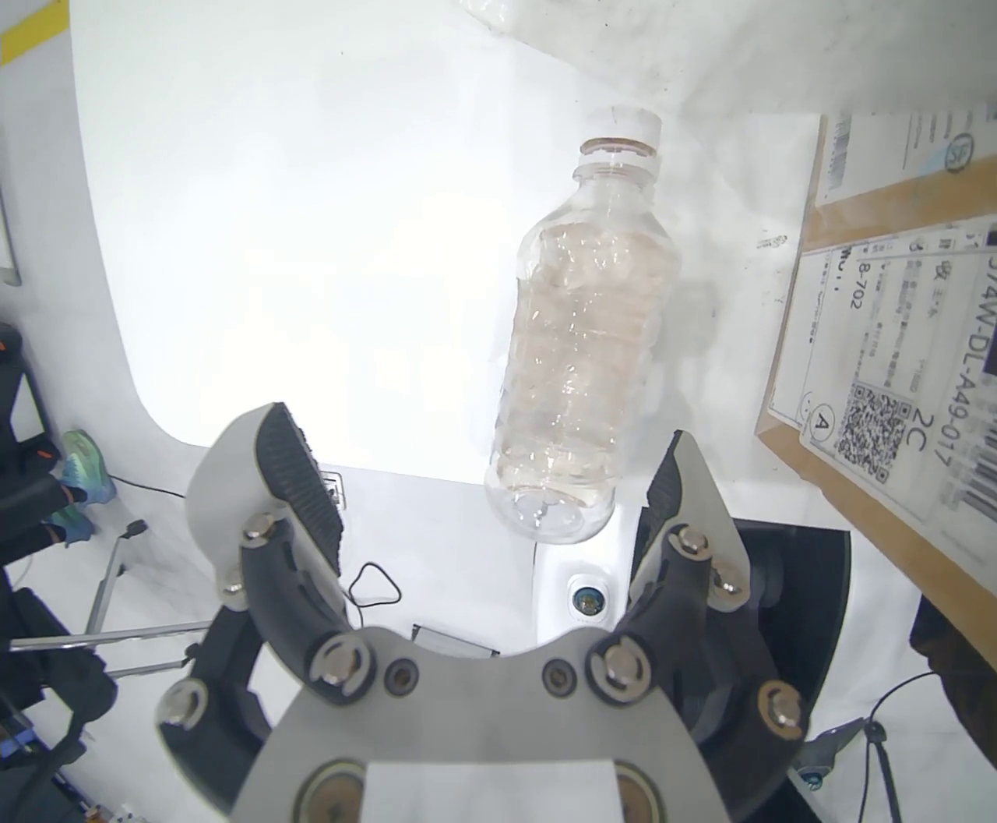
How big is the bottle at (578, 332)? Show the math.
Physical span: about 18.1 cm
Edges: (523, 535), (640, 109)
Span in the image = sqrt((640 - 523)^2 + (535 - 109)^2) = 442 px
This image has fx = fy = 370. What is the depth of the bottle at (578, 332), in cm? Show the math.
Depth = focal length * physical span / span in the image = 370 * 18.1 / 442 = 15.2 cm
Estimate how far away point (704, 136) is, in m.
0.160
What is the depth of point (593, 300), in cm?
14.4
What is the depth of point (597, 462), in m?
0.165
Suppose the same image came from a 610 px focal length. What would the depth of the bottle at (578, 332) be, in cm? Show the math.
Depth = focal length * physical span / span in the image = 610 * 18.1 / 442 = 25.0 cm
